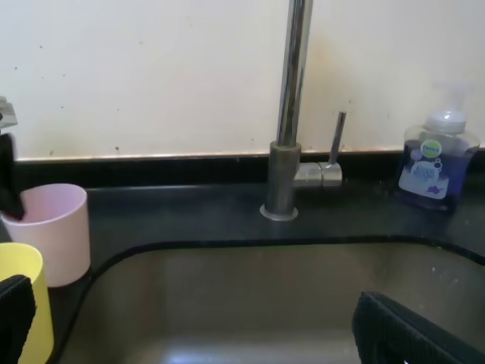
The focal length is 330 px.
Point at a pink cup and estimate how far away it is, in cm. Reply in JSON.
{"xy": [52, 229], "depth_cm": 27.4}
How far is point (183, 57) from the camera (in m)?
0.386
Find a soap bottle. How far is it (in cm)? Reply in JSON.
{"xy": [441, 147], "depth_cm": 35.6}
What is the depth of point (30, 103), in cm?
40.9
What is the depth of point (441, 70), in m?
0.398
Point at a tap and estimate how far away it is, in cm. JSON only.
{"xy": [292, 175], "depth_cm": 35.5}
